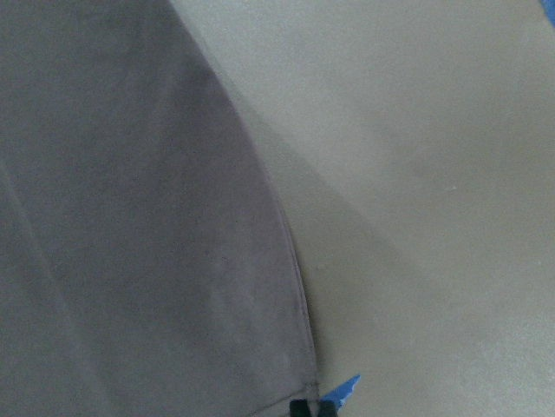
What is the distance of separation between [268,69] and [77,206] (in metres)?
0.124

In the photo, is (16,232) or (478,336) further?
(16,232)

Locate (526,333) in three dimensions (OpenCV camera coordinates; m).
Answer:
(0.119, 0.060, 0.192)

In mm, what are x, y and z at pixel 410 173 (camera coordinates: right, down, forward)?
(65, -17, 198)

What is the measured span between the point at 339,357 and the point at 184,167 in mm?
124

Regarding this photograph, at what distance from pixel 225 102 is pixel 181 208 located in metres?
0.060

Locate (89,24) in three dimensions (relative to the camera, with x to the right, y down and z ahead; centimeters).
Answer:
(-10.2, -9.8, 21.6)

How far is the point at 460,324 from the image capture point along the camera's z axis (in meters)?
0.195

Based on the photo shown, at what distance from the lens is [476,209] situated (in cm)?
19.5

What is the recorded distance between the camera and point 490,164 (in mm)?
195

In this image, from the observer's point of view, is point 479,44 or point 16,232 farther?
point 16,232

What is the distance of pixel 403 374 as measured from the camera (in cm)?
19.6

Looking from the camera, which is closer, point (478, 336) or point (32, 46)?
point (478, 336)

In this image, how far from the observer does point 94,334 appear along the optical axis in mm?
211

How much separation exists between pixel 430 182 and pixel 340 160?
0.149 feet

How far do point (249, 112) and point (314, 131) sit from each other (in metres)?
0.035

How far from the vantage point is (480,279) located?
0.194m

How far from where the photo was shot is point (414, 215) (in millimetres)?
198

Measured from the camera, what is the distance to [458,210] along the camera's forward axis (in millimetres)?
196

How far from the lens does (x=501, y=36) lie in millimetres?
196

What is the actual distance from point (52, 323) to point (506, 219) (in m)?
0.239
